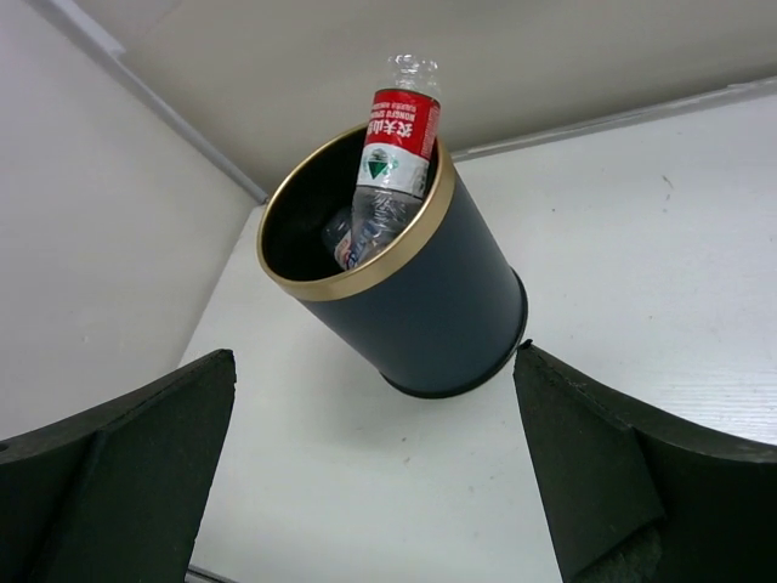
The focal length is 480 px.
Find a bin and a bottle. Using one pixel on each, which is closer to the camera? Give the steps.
Bin: pixel (432, 310), depth: about 46.9 cm
Bottle: pixel (406, 103), depth: about 42.1 cm
Depths: 42.1 < 46.9
Closer: bottle
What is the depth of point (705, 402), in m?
0.47
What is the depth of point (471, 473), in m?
0.54
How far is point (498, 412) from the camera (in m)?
0.56
